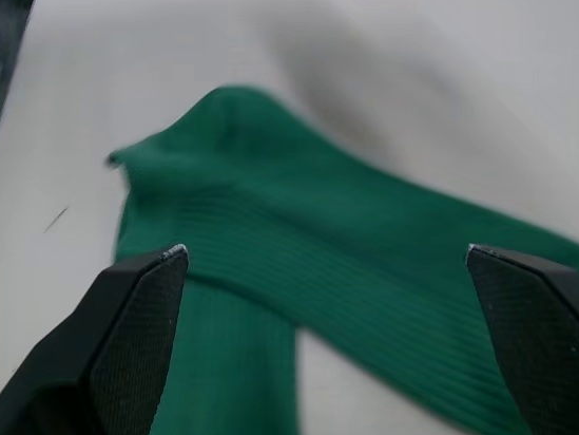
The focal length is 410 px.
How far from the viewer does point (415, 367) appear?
0.152 metres

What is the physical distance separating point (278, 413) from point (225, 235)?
7.7cm

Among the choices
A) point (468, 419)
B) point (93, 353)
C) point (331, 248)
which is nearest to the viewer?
point (93, 353)

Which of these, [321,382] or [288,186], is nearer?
[321,382]

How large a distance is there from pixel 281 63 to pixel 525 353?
23.6 centimetres

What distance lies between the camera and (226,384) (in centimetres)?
14.9

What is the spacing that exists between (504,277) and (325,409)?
92 mm

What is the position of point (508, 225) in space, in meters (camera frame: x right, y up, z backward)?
(0.097, -0.003, -0.179)

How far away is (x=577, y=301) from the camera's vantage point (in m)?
0.067

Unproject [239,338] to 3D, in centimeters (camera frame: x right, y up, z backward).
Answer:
(-1.9, -4.6, -15.9)

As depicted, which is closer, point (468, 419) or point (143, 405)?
point (143, 405)

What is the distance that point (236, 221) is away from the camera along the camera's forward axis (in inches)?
7.41

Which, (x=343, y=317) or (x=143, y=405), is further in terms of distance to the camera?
(x=343, y=317)

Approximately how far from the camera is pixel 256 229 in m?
0.185

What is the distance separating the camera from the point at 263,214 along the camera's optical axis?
0.619 ft

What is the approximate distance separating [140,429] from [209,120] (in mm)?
167

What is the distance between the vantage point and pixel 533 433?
74 millimetres

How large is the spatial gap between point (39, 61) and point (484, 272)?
0.321 meters

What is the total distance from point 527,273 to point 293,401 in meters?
0.100

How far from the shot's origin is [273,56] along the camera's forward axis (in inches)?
10.81

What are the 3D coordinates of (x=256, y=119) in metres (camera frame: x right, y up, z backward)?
(-0.017, 0.050, -0.212)

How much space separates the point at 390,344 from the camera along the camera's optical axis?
15.7 centimetres

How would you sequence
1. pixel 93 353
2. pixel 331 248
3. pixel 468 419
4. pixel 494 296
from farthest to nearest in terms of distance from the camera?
pixel 331 248 → pixel 468 419 → pixel 494 296 → pixel 93 353
